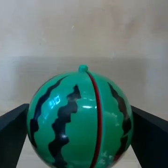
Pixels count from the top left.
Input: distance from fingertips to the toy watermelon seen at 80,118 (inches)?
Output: 1.6
